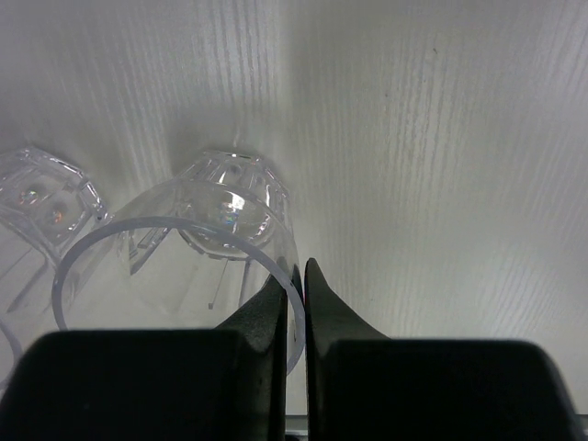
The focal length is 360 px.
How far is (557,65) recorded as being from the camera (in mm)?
156

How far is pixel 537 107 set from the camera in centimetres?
16.6

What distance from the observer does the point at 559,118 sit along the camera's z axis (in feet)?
0.553

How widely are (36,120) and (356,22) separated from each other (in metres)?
0.160

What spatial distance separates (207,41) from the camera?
0.155 meters

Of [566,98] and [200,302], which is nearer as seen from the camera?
[566,98]

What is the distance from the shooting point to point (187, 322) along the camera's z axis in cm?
23.5

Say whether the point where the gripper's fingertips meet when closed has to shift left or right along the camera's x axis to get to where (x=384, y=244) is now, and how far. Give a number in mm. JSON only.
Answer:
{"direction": "right", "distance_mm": 52}

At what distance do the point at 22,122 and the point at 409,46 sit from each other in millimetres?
188

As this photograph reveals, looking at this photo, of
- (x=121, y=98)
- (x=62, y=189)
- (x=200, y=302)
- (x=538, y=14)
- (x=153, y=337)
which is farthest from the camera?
(x=200, y=302)

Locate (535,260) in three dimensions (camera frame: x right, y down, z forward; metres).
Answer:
(0.143, 0.023, 0.215)

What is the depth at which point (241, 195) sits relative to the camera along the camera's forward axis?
0.605 ft

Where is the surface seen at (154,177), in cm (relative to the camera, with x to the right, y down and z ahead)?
(-7.7, -2.3, 19.1)

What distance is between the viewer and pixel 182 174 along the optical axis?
0.187 meters

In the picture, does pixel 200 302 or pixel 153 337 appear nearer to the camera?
pixel 153 337

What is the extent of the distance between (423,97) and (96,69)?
150mm

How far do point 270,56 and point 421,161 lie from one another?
0.089 m

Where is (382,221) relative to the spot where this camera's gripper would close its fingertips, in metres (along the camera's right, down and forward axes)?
(0.049, -0.019, 0.054)

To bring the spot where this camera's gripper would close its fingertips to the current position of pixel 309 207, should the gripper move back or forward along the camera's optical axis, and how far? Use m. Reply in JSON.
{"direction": "forward", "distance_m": 0.050}

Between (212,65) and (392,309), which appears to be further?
(392,309)

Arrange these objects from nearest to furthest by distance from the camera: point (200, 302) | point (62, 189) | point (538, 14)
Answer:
1. point (538, 14)
2. point (62, 189)
3. point (200, 302)

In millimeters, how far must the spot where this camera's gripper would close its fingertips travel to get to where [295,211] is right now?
57

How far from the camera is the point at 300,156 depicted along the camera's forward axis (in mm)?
183

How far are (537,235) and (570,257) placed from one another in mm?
29

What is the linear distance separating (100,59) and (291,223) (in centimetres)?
12.1

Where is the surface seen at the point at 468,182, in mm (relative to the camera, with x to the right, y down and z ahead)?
(89, -21, 188)

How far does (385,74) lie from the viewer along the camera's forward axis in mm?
160
